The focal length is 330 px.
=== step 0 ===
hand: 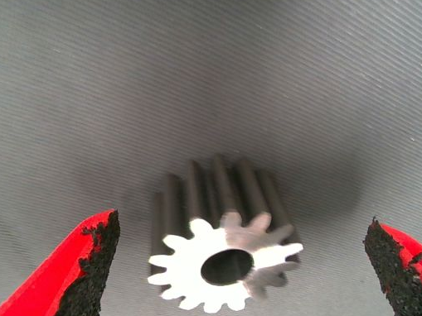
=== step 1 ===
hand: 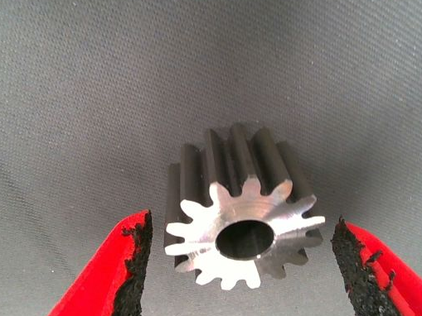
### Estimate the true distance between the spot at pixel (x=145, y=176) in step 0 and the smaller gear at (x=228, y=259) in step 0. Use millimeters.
35 mm.

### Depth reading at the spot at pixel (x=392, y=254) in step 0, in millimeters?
84 mm.

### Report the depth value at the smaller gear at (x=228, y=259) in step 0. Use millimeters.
96 mm.

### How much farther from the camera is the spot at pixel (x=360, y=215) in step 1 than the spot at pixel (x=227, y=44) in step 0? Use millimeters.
41 mm.

